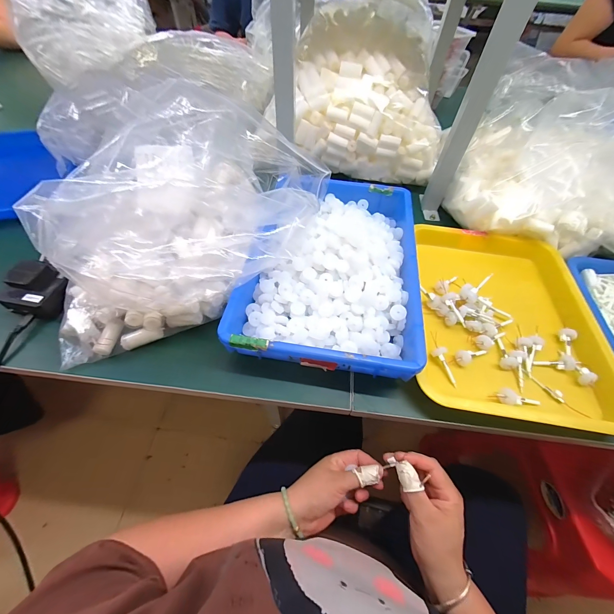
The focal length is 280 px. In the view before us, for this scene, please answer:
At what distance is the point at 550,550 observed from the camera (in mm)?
539

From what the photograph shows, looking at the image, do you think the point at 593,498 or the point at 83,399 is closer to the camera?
the point at 593,498

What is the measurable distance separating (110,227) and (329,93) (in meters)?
0.439

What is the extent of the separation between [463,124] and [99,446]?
4.190 feet

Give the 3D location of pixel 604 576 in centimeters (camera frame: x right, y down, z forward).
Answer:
(48.0, 43.4, 45.5)

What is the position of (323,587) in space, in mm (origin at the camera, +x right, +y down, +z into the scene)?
(14, 239, 241)

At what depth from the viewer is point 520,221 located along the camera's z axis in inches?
18.57

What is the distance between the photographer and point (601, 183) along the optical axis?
43.7 centimetres

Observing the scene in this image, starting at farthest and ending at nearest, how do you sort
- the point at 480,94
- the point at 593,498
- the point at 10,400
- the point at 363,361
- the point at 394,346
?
the point at 10,400 > the point at 593,498 > the point at 480,94 > the point at 394,346 > the point at 363,361

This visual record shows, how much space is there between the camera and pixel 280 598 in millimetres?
222

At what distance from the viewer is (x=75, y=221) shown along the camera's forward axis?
0.280m

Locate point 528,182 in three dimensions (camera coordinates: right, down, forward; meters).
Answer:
(0.363, -0.205, 0.463)

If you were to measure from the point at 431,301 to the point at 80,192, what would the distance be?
1.481 feet

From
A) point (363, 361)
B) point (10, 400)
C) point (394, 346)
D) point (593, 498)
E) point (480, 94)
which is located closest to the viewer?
point (363, 361)

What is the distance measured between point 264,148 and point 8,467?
115.3 centimetres

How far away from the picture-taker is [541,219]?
18.55 inches

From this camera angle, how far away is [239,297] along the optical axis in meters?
0.380

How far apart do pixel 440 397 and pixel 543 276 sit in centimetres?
31.0

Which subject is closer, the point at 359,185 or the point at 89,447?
the point at 359,185

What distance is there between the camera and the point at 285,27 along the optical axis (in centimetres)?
39.4

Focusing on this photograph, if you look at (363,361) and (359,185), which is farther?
(359,185)

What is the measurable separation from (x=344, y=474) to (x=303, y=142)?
57.2cm

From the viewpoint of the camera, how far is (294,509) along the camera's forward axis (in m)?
0.335
